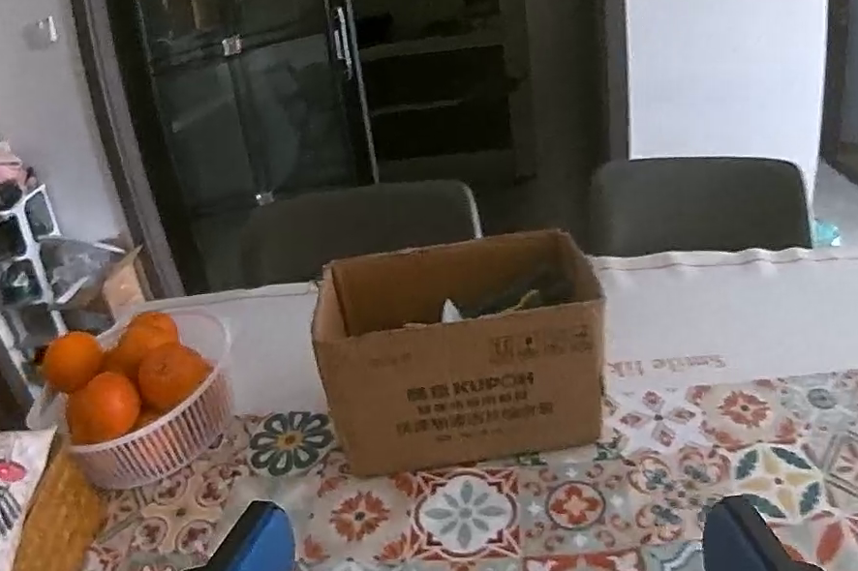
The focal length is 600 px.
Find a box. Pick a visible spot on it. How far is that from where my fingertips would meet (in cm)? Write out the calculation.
Where the fingertips would meet: pixel (501, 508), depth: about 12.9 cm
Box: pixel (425, 395), depth: about 48.1 cm
Forward = object depth - fingertip depth = 48.1 - 12.9 = 35.2 cm
Right of the fingertips: about -5.8 cm
Down from the fingertips: about 0.5 cm
Distance = sqrt(forward^2 + right^2 + down^2) = sqrt(35.2^2 + (-5.8)^2 + 0.5^2) = 35.7 cm
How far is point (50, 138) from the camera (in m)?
1.466
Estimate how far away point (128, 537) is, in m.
0.477
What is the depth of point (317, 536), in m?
0.477
